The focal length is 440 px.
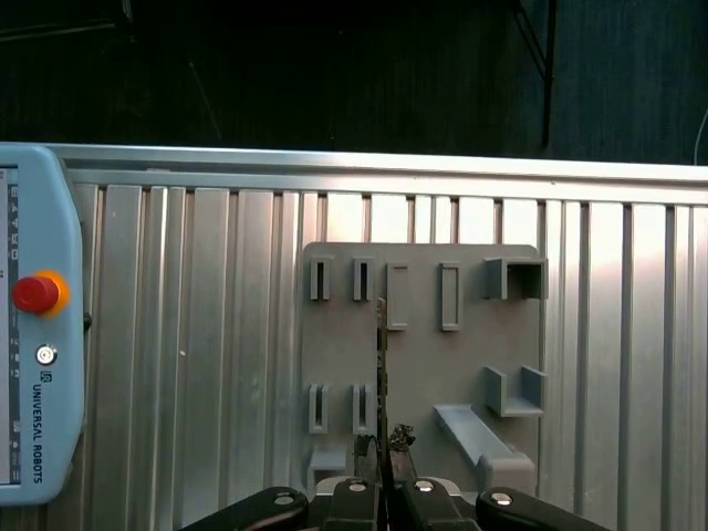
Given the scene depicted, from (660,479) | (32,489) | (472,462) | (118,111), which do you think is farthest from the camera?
(118,111)

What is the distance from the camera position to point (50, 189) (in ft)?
1.160

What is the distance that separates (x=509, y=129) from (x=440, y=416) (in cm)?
105.1

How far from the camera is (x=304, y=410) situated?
38.3 cm

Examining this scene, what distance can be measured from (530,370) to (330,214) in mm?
217

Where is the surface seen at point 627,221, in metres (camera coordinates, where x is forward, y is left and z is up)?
(0.398, -0.252, 0.045)

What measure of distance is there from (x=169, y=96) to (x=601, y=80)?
47.39 inches

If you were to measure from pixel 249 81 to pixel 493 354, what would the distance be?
1.092 m

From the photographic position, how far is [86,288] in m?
0.384

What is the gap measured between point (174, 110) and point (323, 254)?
3.374 ft

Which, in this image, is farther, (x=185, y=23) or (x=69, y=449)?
(x=185, y=23)

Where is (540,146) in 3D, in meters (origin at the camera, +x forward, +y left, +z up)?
(1.205, -0.519, 0.345)

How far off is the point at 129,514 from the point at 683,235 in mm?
558

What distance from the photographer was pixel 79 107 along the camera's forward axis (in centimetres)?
119.0

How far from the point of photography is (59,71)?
119.1cm

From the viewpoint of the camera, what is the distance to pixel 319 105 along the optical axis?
1202 mm

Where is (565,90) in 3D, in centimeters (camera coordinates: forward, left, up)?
(121.5, -59.7, 50.7)

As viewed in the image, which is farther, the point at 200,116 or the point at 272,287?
the point at 200,116

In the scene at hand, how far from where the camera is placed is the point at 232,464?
385mm

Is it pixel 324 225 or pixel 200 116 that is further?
pixel 200 116

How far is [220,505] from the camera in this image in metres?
0.383

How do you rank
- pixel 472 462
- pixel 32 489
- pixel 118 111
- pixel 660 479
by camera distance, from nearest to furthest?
pixel 472 462
pixel 32 489
pixel 660 479
pixel 118 111

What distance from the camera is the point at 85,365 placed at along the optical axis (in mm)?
385
